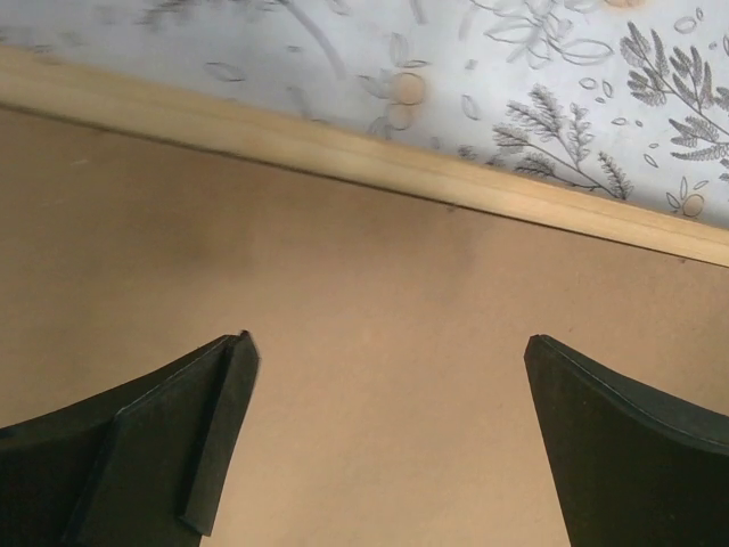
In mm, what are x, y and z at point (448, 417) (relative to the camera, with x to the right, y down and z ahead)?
(38, 66, 220)

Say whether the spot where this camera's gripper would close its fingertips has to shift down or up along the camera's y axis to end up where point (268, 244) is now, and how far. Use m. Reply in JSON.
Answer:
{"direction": "up", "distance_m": 0.031}

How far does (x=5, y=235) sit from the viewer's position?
0.548ft

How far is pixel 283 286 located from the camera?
7.26 inches

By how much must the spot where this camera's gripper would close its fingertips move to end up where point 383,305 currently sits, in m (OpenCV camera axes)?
(0.001, -0.007, 0.047)

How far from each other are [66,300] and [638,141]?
22.8 cm

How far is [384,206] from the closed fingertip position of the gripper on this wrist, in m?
0.052

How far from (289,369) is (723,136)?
0.682 ft

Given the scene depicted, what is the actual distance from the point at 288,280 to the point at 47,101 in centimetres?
9.2

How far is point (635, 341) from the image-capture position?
22.0cm

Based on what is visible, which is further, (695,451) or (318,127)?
(318,127)

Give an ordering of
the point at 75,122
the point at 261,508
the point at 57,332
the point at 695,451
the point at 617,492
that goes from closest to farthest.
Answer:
the point at 695,451 → the point at 617,492 → the point at 75,122 → the point at 57,332 → the point at 261,508

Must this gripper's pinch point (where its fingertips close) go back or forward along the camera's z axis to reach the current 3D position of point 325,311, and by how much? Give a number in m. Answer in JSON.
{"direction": "forward", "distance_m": 0.043}

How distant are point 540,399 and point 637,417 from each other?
0.178 feet

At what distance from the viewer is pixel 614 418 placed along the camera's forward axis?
0.088 meters

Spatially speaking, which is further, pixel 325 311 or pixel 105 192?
pixel 325 311

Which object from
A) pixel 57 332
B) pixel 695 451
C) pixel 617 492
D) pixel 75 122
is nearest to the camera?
pixel 695 451

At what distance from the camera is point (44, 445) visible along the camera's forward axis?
6.7 cm

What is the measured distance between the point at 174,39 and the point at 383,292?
112 mm

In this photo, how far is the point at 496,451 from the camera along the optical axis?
0.756ft

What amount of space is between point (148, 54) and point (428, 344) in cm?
14.6

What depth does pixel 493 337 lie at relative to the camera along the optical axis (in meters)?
0.208

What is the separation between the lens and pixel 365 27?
16.6cm

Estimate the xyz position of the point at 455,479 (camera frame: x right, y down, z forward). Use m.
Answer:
(0.044, 0.100, 0.234)

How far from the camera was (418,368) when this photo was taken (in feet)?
0.689

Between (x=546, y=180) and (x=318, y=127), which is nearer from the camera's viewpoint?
(x=318, y=127)

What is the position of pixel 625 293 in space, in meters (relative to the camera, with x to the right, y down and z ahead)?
(0.117, 0.009, 0.211)
